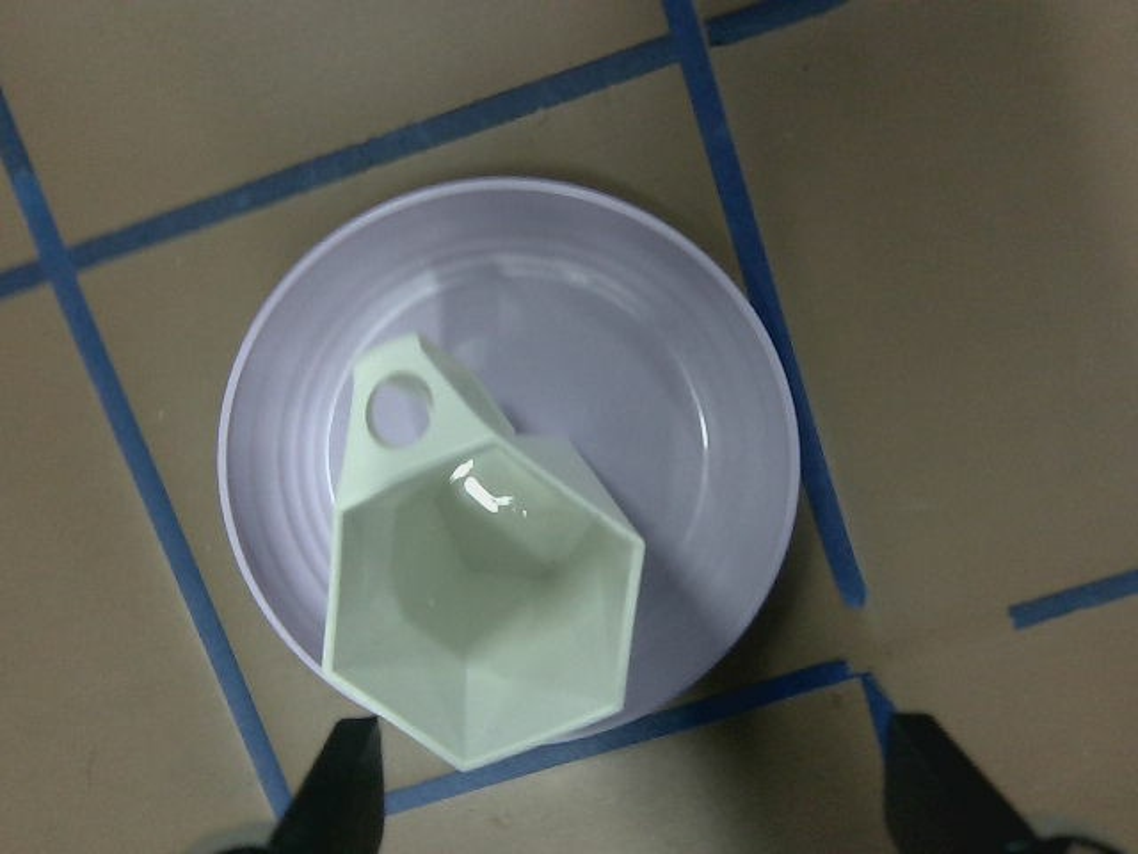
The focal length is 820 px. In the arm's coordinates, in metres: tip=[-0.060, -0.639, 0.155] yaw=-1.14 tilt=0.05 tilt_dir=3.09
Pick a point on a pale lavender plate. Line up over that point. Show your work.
Pale lavender plate: at (713, 354)
Going straight down, the gripper lands at: (625, 619)
Error right in the image ~ 0.035 m
Error up in the image ~ 0.064 m
Image right, in the arm's axes = (cos(yaw), sin(yaw)) = (cos(-1.14), sin(-1.14)) = (0.418, -0.909)
Image up, in the arm's axes = (-sin(yaw), cos(yaw)) = (0.909, 0.418)
Move = error right * image right + error up * image up = 0.035 * (0.418, -0.909) + 0.064 * (0.909, 0.418) = (0.073, -0.005) m
Target = tip + move = (-0.060, -0.639) + (0.073, -0.005) = (0.013, -0.644) m
Distance to move = sqrt(0.073**2 + (-0.005)**2) = 0.073 m
Lined up before moving (within 0.02 m)? 0.073 >= 0.02, so no
